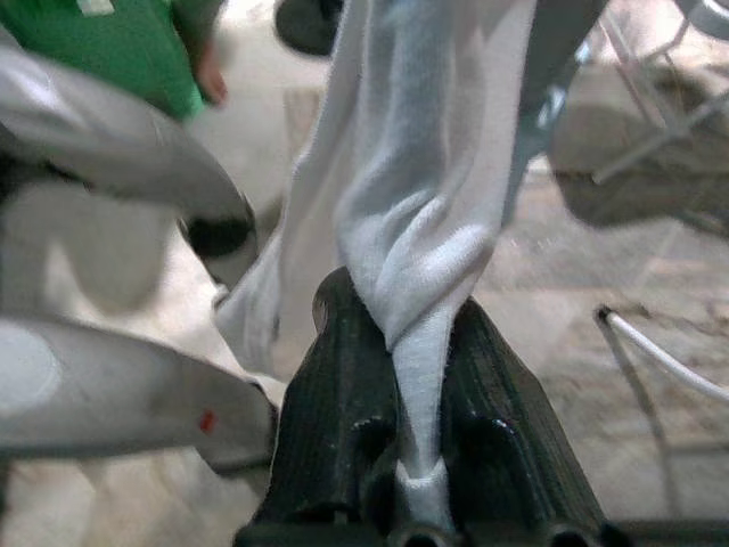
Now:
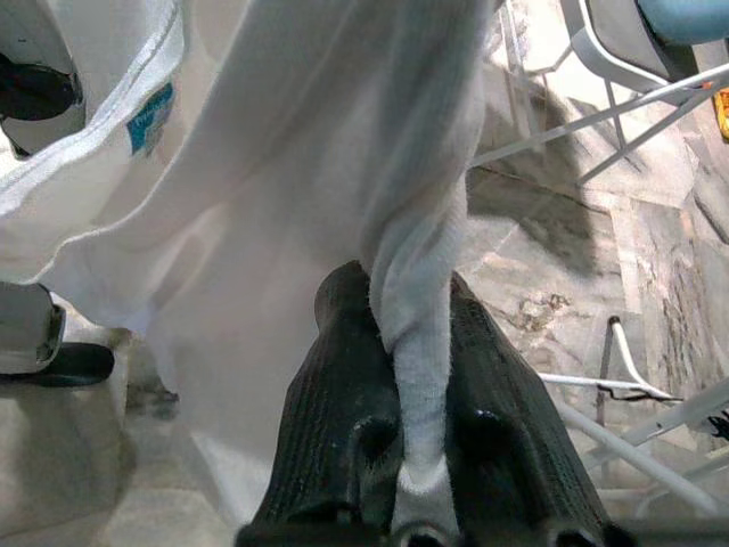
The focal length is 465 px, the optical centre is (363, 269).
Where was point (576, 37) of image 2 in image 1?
[693, 11]
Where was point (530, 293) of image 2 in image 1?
[717, 293]
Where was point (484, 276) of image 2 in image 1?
[654, 286]
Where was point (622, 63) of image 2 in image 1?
out of view
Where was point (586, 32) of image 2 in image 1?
[704, 5]
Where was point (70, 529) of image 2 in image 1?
out of view
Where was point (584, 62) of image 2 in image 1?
[708, 31]
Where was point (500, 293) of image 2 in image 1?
[679, 301]
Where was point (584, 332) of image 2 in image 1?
out of view
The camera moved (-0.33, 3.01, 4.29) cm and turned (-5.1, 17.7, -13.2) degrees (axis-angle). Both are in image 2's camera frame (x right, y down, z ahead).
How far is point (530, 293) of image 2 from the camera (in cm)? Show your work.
In image 1: (717, 293)
Lens distortion: small
Corrected for the turn = (717, 293) rotated by (5.1, -17.7, 13.2) degrees = (520, 304)
Shift in y = 304 − 293 = 11 px
Pixels from centre = 304 − 269 = 35 px
Depth = (focal length × move down − pixels from centre × move ahead) ÷ shift = (465 × 3.01 − 35 × 4.29) ÷ 11 = (1399.65 − 150.15) ÷ 11 = 1249.5 ÷ 11 = 113.6 cm
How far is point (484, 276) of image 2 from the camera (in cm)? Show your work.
In image 1: (654, 286)
Lens distortion: small
Corrected for the turn = (654, 286) rotated by (5.1, -17.7, 13.2) degrees = (477, 288)
Shift in y = 288 − 276 = 12 px
Pixels from centre = 288 − 269 = 19 px
Depth = (focal length × move down − pixels from centre × move ahead) ÷ shift = (465 × 3.01 − 19 × 4.29) ÷ 12 = (1399.65 − 81.51) ÷ 12 = 1318.14 ÷ 12 = 109.8 cm
